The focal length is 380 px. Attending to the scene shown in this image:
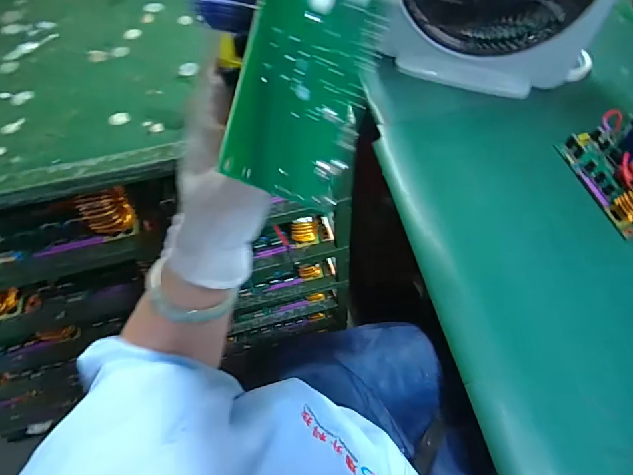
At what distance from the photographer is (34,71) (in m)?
0.423

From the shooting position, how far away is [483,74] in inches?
27.03

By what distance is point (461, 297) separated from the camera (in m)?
0.520

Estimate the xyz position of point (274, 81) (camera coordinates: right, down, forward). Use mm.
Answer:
(-16, -61, 150)

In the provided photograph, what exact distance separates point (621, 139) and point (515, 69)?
0.217 m

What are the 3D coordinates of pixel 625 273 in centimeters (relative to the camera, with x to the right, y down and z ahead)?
(49.6, 5.8, 55.6)

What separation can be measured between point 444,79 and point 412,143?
7.72 inches

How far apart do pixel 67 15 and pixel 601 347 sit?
2.673 ft

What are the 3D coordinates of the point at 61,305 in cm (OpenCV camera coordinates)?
(-33.7, 9.1, 54.3)

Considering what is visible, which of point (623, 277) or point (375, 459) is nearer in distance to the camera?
point (375, 459)

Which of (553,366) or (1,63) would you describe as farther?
(553,366)

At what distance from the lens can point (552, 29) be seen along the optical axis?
0.577 metres

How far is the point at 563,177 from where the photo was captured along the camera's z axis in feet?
1.937

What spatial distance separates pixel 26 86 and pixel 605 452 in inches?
30.67

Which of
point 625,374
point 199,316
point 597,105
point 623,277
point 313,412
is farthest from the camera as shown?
point 597,105

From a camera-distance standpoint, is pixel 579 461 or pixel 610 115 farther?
pixel 610 115

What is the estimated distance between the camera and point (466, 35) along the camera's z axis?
25.02 inches

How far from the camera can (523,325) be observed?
524 millimetres

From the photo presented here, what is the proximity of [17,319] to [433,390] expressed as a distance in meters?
0.576

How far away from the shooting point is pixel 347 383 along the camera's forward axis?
0.513m

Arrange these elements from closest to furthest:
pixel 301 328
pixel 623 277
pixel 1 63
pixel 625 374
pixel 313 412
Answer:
pixel 313 412, pixel 1 63, pixel 625 374, pixel 623 277, pixel 301 328

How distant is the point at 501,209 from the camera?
1.901 feet

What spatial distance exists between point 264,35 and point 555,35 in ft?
2.160
